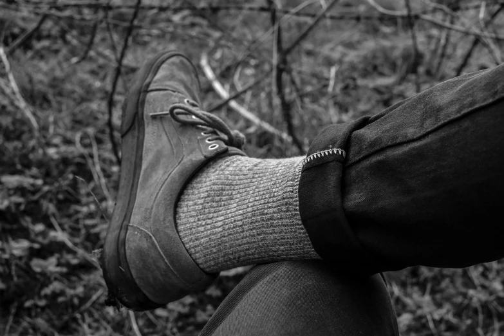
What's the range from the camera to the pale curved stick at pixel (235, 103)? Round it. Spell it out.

One hundred thirty-five centimetres

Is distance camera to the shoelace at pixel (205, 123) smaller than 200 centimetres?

Yes

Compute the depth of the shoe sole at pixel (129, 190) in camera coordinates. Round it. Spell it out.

Eighty-one centimetres

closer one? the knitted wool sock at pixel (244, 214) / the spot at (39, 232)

The knitted wool sock at pixel (244, 214)

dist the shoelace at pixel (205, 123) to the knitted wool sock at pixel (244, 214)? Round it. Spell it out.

Seventeen centimetres

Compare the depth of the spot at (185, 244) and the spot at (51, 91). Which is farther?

The spot at (51, 91)

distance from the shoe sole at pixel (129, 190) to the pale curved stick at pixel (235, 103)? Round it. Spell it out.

Fifty-eight centimetres

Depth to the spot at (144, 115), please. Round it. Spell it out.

Eighty-five centimetres

